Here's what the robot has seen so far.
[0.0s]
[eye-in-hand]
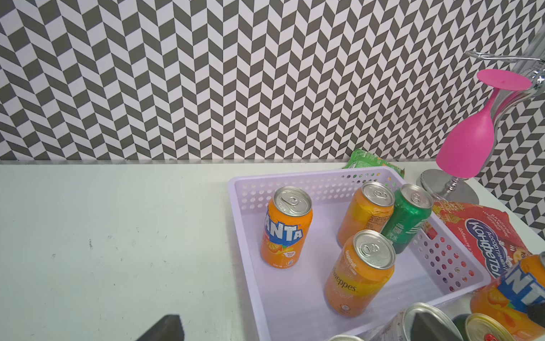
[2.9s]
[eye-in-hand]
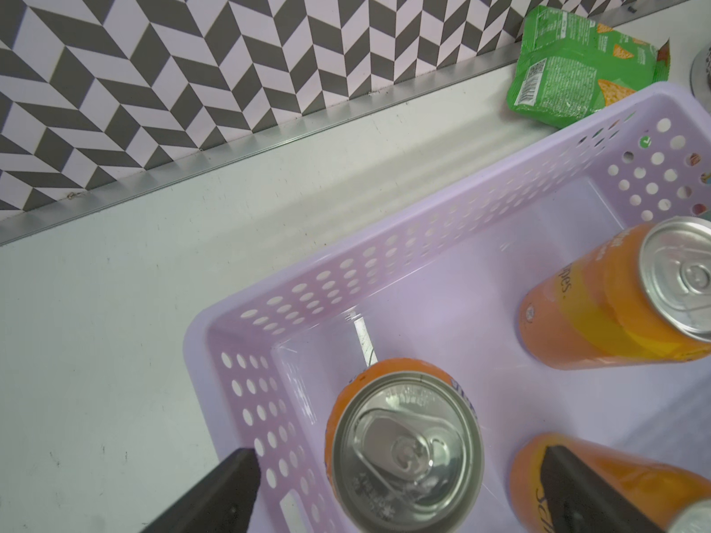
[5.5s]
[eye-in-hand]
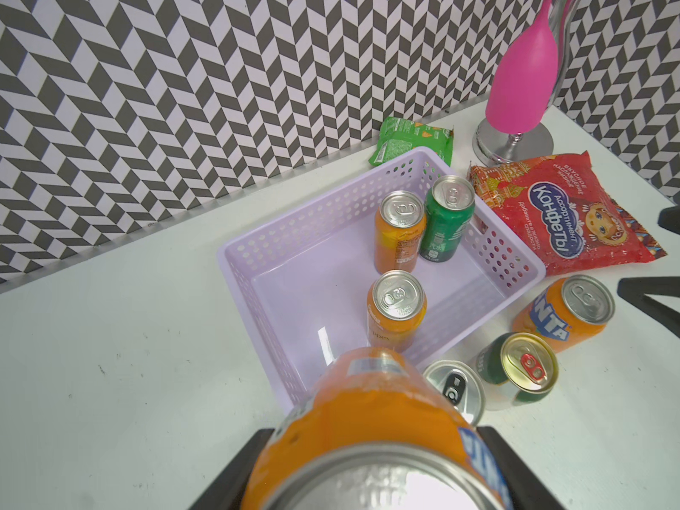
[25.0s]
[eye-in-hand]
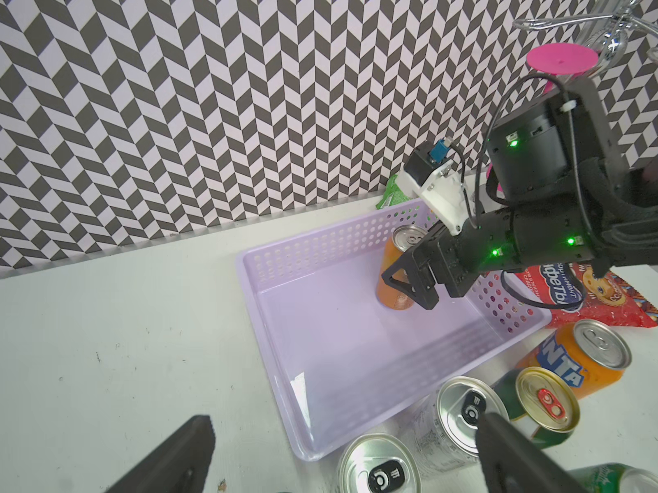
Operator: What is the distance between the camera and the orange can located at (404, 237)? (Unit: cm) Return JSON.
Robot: {"result_cm": 37.1}
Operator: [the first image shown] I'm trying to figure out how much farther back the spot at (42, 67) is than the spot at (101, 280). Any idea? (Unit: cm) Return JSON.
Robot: {"result_cm": 7.9}
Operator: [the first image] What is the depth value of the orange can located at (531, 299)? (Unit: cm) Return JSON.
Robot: {"result_cm": 24.5}
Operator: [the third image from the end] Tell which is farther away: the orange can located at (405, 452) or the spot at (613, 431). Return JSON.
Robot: {"result": "spot at (613, 431)"}
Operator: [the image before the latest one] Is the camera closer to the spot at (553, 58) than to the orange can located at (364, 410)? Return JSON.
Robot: {"result": false}
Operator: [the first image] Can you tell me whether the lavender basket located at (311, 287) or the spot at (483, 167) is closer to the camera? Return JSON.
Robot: {"result": "lavender basket located at (311, 287)"}
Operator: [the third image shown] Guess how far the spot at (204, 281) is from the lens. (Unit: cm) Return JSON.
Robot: {"result_cm": 44.9}
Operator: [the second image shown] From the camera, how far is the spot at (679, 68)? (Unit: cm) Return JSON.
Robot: {"result_cm": 30.2}
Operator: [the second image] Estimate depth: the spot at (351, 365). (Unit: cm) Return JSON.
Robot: {"result_cm": 22.5}
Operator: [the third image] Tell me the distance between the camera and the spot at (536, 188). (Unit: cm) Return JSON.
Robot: {"result_cm": 44.6}
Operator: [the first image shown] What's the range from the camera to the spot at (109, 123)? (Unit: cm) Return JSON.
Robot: {"result_cm": 48.1}
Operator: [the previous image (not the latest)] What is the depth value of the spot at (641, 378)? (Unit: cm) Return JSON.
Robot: {"result_cm": 34.2}
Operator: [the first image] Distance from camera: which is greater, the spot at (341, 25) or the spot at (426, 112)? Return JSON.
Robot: {"result": "spot at (426, 112)"}
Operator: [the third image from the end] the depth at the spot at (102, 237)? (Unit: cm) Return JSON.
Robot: {"result_cm": 27.6}
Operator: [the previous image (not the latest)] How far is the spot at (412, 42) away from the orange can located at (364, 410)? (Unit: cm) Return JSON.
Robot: {"result_cm": 56.6}
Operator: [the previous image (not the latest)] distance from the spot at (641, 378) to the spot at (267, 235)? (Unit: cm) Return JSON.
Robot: {"result_cm": 53.4}
